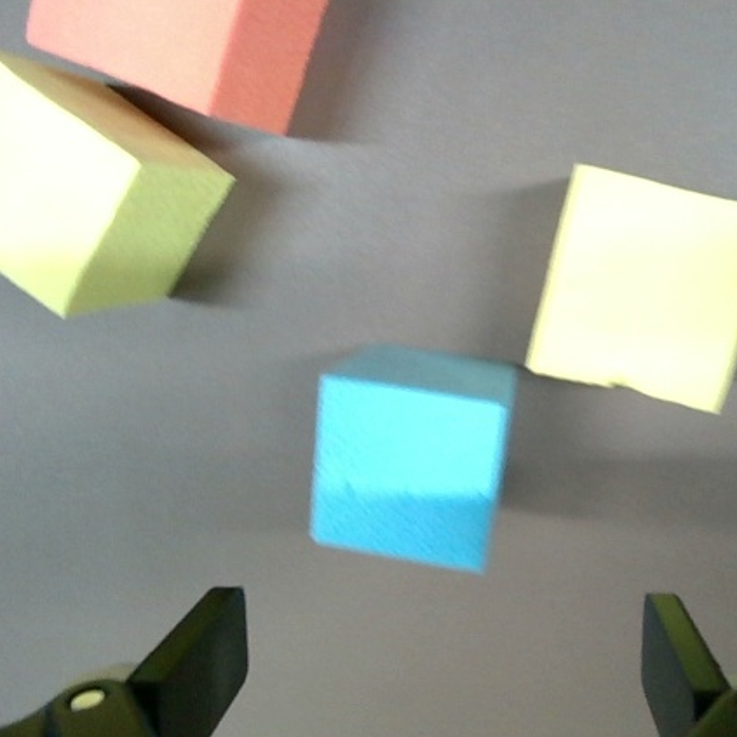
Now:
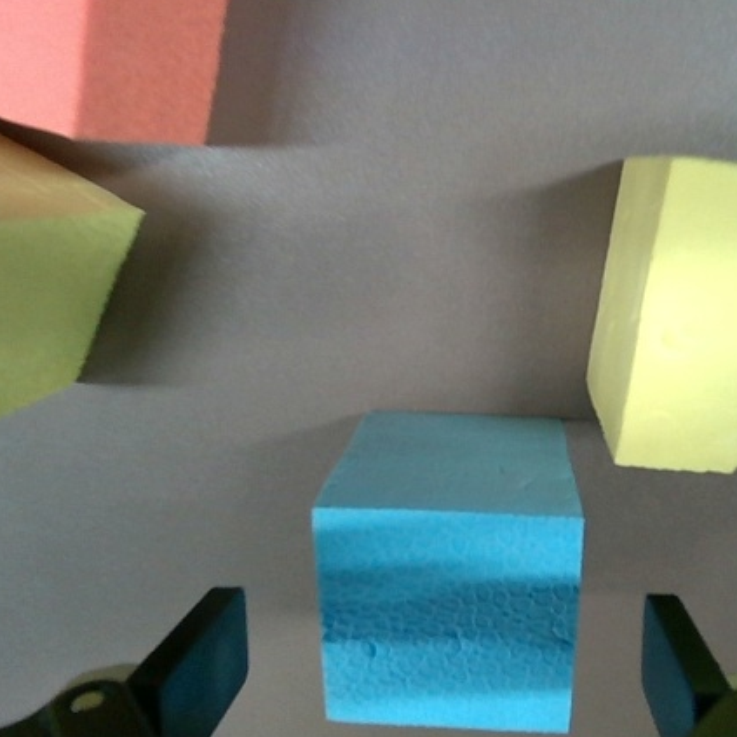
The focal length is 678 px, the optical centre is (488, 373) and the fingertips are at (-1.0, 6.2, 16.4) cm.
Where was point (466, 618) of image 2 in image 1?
[418, 472]
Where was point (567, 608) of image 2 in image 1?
[487, 472]
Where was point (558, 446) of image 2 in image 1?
[506, 376]
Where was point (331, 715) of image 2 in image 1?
[317, 538]
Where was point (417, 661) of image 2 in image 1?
[381, 503]
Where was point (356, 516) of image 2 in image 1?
[351, 387]
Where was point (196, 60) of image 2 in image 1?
[287, 76]
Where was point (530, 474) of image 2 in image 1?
[478, 384]
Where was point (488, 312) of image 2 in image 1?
[469, 278]
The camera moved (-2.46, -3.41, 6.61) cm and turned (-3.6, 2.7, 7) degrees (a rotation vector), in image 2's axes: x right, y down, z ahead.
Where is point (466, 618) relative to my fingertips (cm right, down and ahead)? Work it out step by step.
Match in image 1: (418, 472)
Lens distortion: small
Without the rotation = (418, 472) rotated by (3.6, -2.7, -7) degrees = (396, 439)
Parallax in y = 439 - 618 = -179 px
Pixels from centre = 439 - 373 = 66 px
Depth = (focal length × move down - pixels from centre × move ahead) / parallax = (678 × (-3.41) - 66 × 6.61) / (-179) = (-2311.98 - 436.26) / (-179) = -2748.24 / (-179) = 15.4 cm
Right of the camera = (x - centre x) × depth / focal length = (466 - 488) × 15.4 / 678 = -0.5 cm
Down from the camera = (y - centre y) × depth / focal length = (618 - 373) × 15.4 / 678 = 5.6 cm
Offset = (right, down, depth) - fingertips = (-0.5, 5.6, 15.4) - (-1.0, 6.2, 16.4) = (0.5, -0.6, -1.0) cm
Would closing now pinch that exact spot? yes
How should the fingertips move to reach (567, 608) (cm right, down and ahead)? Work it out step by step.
Match in image 1: (487, 472)
Lens distortion: small
Without the rotation = (487, 472) rotated by (3.6, -2.7, -7) degrees = (465, 430)
Parallax in y = 430 - 608 = -178 px
Pixels from centre = 430 - 373 = 57 px
Depth = (focal length × move down - pixels from centre × move ahead) / parallax = (678 × (-3.41) - 57 × 6.61) / (-178) = (-2311.98 - 376.77) / (-178) = -2688.75 / (-178) = 15.1 cm
Right of the camera = (x - centre x) × depth / focal length = (567 - 488) × 15.1 / 678 = 1.8 cm
Down from the camera = (y - centre y) × depth / focal length = (608 - 373) × 15.1 / 678 = 5.2 cm
Offset = (right, down, depth) - fingertips = (1.8, 5.2, 15.1) - (-1.0, 6.2, 16.4) = (2.8, -1.0, -1.3) cm
Would closing now pinch that exact spot? maybe
